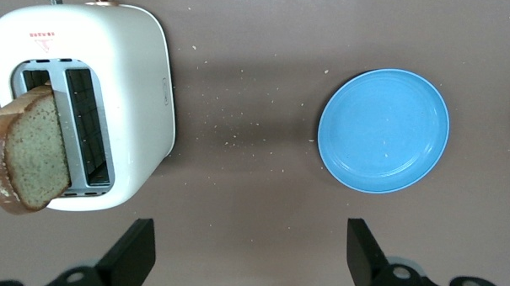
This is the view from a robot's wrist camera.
Swinging the camera left or right would put the toaster farther from the centre of view. Which is it?
right
Say someone nudges the toaster straight away from the middle of the picture. Would it slide right or left?
left
Should the operator aim the camera further left or right to push the blue plate at [384, 124] out of the frame sooner?
left
